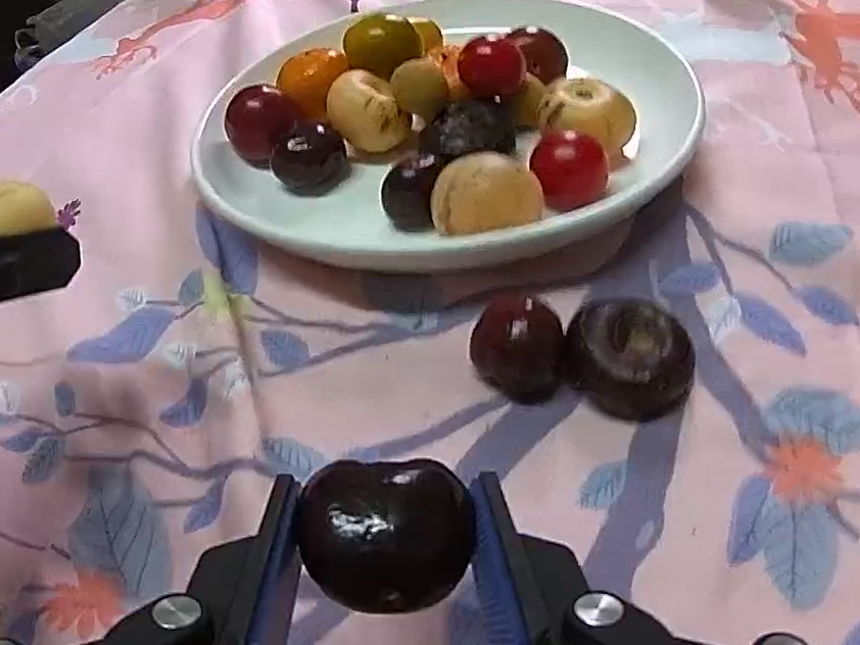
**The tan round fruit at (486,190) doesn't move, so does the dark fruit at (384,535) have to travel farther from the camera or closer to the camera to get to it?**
farther

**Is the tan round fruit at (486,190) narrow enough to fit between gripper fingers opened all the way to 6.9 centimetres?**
Yep

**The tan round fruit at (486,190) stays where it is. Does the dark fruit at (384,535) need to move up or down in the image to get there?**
up

